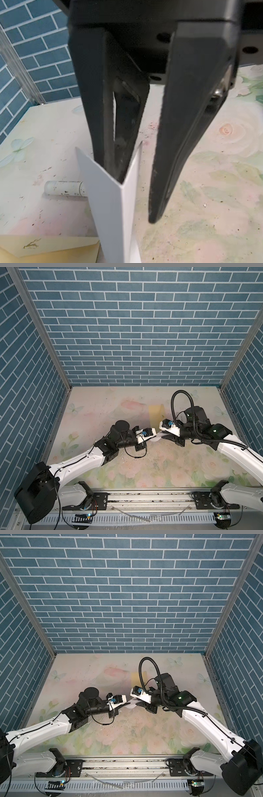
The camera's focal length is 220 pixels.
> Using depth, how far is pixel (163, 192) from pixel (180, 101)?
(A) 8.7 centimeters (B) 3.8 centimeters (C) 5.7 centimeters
B
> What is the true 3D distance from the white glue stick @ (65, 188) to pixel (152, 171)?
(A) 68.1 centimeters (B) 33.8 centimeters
B
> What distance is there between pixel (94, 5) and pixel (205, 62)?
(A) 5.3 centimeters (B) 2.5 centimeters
A
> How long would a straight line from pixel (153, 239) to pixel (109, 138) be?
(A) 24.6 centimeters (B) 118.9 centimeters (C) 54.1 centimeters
A
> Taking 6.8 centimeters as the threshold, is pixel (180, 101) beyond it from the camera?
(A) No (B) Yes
B
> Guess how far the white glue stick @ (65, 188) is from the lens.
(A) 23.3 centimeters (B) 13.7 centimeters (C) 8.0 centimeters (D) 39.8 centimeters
D
